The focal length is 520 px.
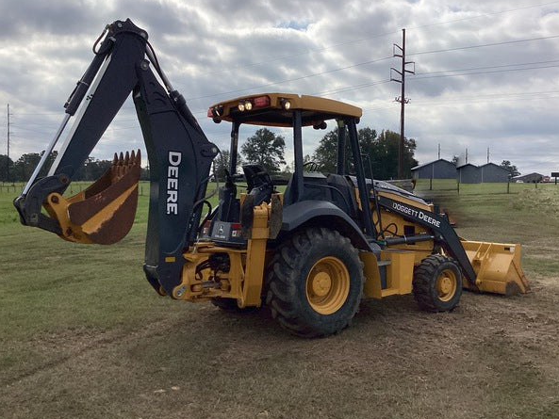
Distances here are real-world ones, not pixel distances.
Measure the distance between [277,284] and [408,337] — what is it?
64.0 inches

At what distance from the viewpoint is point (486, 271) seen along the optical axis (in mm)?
7910

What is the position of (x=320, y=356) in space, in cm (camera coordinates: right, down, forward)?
(40, 144, 515)

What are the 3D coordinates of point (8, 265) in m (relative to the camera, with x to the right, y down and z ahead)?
(-5.31, 1.11, 10.31)

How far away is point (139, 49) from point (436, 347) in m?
4.25

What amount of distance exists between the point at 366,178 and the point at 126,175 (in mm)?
3067

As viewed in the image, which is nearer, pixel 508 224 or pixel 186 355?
pixel 186 355

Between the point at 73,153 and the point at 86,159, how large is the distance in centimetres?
12

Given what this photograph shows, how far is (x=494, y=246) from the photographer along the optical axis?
8.16m

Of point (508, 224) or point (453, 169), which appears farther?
point (453, 169)

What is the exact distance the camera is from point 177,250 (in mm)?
5233

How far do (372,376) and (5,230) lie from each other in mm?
17199

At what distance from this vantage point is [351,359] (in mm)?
5086

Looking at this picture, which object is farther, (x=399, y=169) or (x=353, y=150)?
(x=399, y=169)

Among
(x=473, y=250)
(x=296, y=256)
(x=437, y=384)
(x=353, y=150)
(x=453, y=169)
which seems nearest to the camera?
(x=437, y=384)

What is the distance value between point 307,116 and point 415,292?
2.68m

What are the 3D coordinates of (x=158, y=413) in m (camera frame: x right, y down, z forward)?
(-0.90, 1.53, 3.94)

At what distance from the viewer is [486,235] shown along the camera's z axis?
16.6 meters

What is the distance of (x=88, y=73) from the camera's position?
4997 millimetres

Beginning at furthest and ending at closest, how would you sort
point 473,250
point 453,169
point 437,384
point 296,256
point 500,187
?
point 500,187 → point 453,169 → point 473,250 → point 296,256 → point 437,384

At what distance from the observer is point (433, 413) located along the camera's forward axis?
3914mm

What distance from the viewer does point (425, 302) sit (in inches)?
268

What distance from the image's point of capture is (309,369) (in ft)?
15.8
